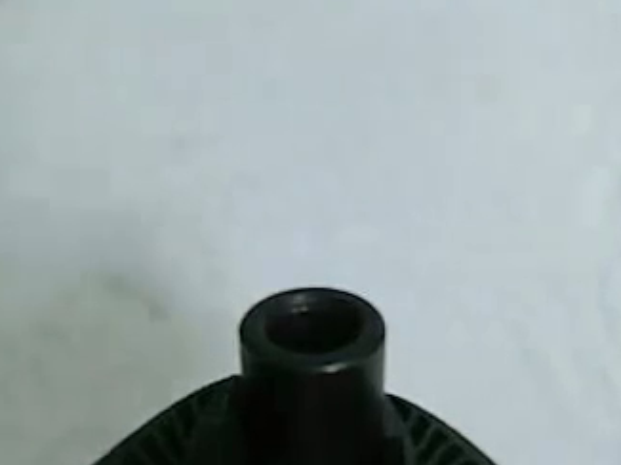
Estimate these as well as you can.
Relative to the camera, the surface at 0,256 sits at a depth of 7.8in.
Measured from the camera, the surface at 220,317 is 7.5in away.
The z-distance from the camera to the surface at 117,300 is 7.6in.
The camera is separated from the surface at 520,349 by 7.4in.
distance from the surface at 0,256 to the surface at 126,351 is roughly 1.4in
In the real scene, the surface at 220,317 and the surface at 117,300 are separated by 0.9in, point to point.
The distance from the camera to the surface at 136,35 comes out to 8.2in.
